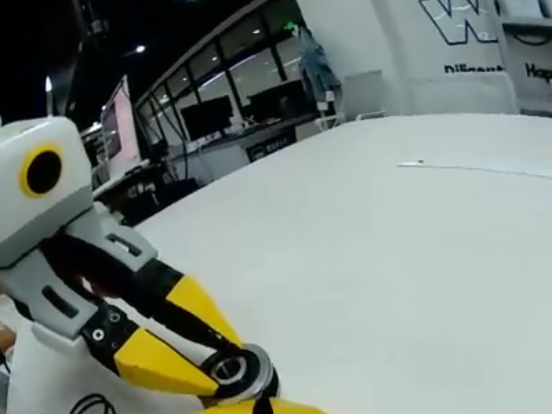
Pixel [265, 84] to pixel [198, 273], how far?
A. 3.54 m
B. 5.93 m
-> A. 3.54 m
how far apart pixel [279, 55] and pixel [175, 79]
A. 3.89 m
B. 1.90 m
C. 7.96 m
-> B. 1.90 m
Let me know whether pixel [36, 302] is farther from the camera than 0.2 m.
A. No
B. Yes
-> A. No
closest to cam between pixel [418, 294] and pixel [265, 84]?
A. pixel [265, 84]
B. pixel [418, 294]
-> B. pixel [418, 294]
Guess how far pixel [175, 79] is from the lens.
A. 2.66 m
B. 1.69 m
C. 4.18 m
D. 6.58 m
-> C. 4.18 m
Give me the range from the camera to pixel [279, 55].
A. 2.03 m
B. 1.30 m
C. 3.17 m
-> C. 3.17 m
